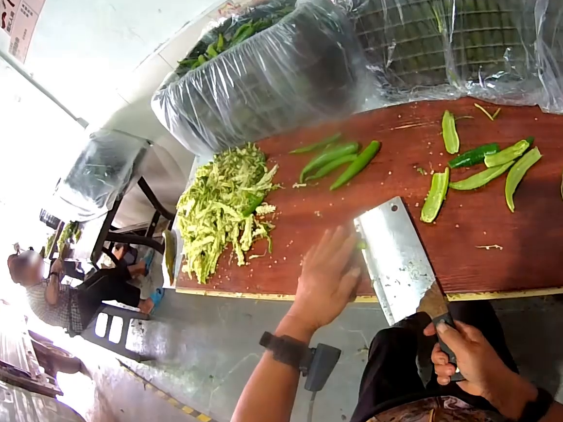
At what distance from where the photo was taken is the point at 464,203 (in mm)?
385

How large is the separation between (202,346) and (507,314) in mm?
1488

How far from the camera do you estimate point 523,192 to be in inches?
13.02

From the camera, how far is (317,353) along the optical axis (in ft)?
1.211

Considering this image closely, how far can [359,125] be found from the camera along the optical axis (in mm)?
587

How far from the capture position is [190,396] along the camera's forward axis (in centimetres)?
134.0

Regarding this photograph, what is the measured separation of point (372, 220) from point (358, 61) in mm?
326

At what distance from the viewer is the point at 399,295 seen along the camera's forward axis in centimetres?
37.5

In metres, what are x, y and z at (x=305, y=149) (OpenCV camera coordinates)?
(0.049, -0.131, 0.626)

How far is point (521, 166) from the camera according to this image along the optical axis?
1.128 feet

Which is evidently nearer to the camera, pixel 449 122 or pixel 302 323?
pixel 302 323

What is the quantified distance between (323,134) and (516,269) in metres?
0.460

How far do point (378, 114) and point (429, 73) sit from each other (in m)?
0.142

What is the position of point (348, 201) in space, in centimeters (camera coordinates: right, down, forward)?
(11.5, -1.7, 50.5)

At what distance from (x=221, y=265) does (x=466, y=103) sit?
1.929 ft

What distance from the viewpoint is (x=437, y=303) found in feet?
1.114

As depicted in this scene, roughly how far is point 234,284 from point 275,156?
12.09 inches

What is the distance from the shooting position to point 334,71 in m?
0.538

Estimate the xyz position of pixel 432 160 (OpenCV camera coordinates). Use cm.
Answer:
(24.9, -9.1, 45.1)
